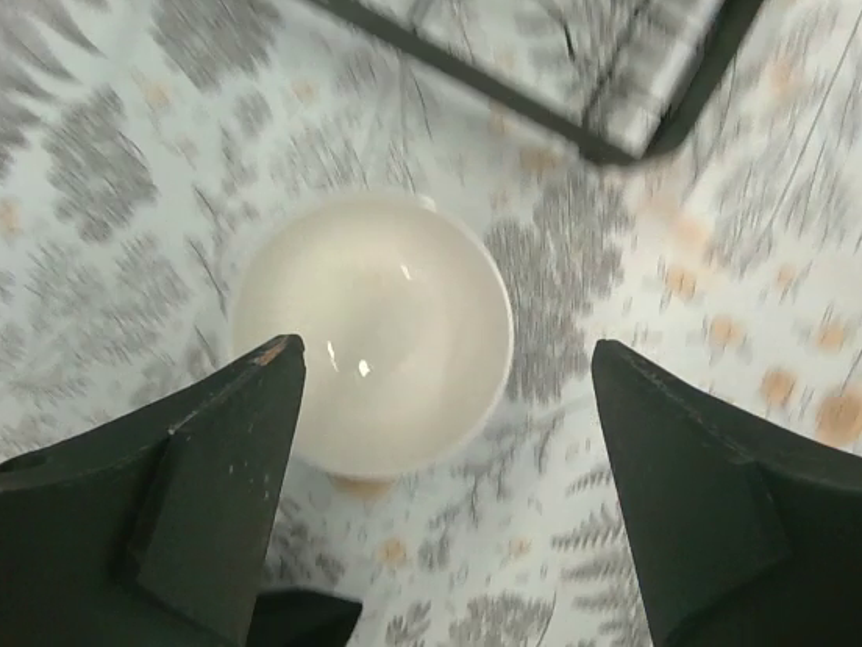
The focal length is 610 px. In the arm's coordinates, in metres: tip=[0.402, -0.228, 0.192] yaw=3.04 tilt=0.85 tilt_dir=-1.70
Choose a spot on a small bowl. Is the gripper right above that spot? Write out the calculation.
Small bowl: at (394, 299)
Where the gripper would land: (441, 303)
Error right in the picture ~ -0.024 m
Error up in the picture ~ 0.002 m
Picture right, in the arm's axes = (cos(yaw), sin(yaw)) = (cos(3.04), sin(3.04)) = (-0.995, 0.101)
Picture up, in the arm's axes = (-sin(yaw), cos(yaw)) = (-0.101, -0.995)
Move = error right * picture right + error up * picture up = -0.024 * (-0.995, 0.101) + 0.002 * (-0.101, -0.995) = (0.024, -0.004) m
New position = tip + move = (0.402, -0.228) + (0.024, -0.004) = (0.426, -0.232) m
Length of the move = sqrt(0.024**2 + (-0.004)**2) = 0.024 m
Lined up (within 0.02 m)? 0.024 >= 0.02, so no
